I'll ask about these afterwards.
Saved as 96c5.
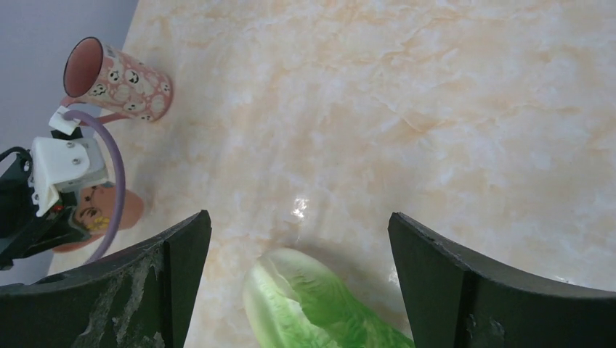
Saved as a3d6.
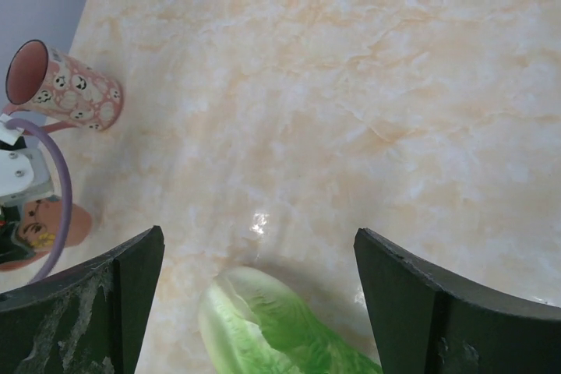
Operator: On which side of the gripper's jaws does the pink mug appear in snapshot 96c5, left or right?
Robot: left
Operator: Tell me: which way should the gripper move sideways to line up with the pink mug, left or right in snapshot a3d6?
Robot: left
